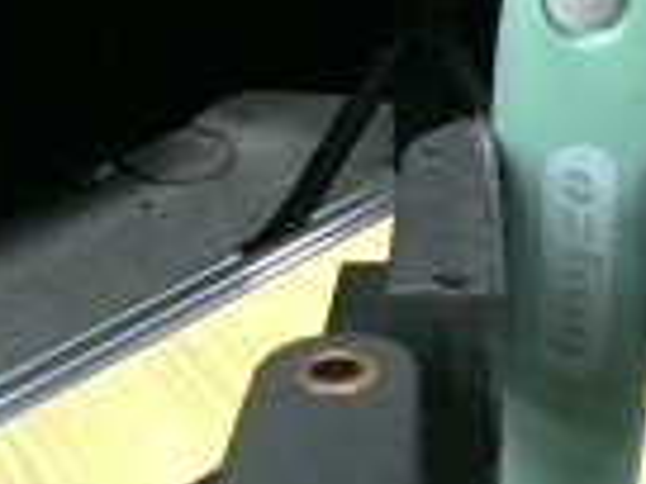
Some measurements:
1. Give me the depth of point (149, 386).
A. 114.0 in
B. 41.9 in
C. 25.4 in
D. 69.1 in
C.
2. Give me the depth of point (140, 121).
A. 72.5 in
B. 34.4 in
A.
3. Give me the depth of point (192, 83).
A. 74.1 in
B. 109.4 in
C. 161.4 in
A.
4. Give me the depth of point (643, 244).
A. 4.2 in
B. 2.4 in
A.
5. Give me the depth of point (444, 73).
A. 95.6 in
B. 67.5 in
B.
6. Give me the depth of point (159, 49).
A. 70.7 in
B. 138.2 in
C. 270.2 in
A.
